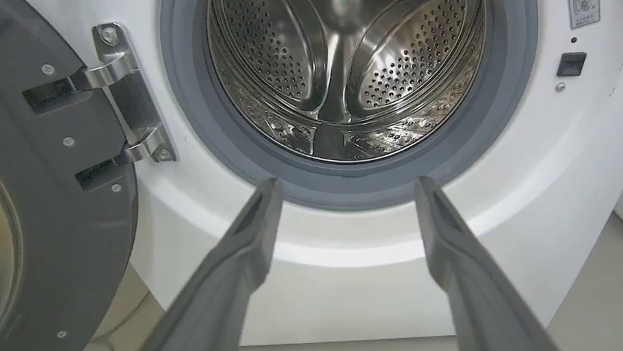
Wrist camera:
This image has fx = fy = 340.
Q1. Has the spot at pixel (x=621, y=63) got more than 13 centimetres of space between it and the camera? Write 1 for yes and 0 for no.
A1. 1

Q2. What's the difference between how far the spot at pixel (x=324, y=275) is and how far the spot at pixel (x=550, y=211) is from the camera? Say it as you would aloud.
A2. ten centimetres

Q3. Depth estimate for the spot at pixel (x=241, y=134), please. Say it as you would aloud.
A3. forty-one centimetres

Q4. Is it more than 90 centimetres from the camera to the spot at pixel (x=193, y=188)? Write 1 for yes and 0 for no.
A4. 0

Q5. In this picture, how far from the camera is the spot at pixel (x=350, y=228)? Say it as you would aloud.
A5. forty-three centimetres

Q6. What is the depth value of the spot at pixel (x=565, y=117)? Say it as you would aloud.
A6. thirty-one centimetres

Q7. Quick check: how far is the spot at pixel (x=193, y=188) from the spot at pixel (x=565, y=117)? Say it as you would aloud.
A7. forty-two centimetres

